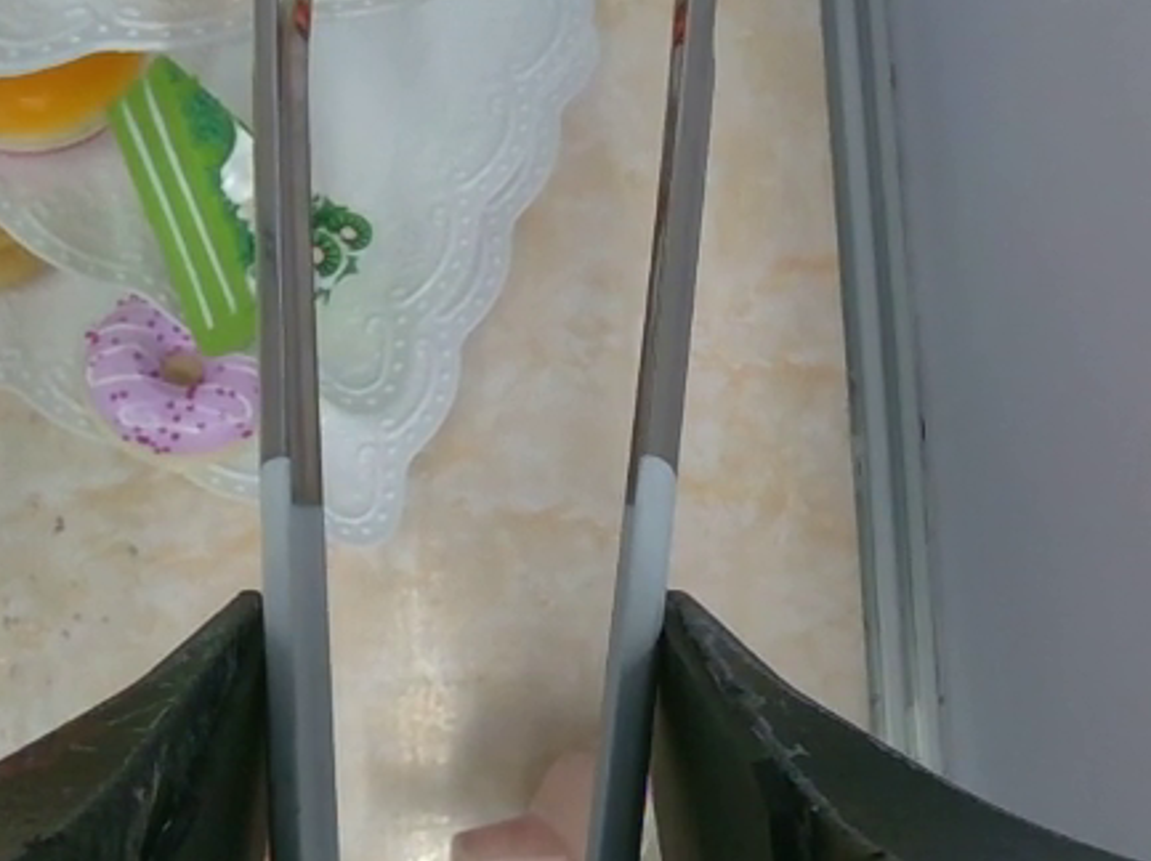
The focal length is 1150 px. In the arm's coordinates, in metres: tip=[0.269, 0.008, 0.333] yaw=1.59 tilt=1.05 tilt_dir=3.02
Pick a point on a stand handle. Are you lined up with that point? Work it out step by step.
Stand handle: pixel (293, 601)
Spot straight below the gripper: (286, 630)
Error right in the picture ≈ -0.024 m
Error up in the picture ≈ 0.000 m
Picture right, in the arm's axes = (cos(yaw), sin(yaw)) = (cos(1.59), sin(1.59)) = (-0.019, 1.000)
Picture up, in the arm's axes = (-sin(yaw), cos(yaw)) = (-1.000, -0.019)
Move = error right × picture right + error up × picture up = -0.024 × (-0.019, 1.000) + 0.000 × (-1.000, -0.019) = (0.000, -0.024) m
Goal = tip + move = (0.269, 0.008) + (0.000, -0.024) = (0.269, -0.016) m
Length of the move = √(0.000² + (-0.024)²) = 0.024 m
Lined up (within 0.02 m)? 0.024 ≥ 0.02, so no
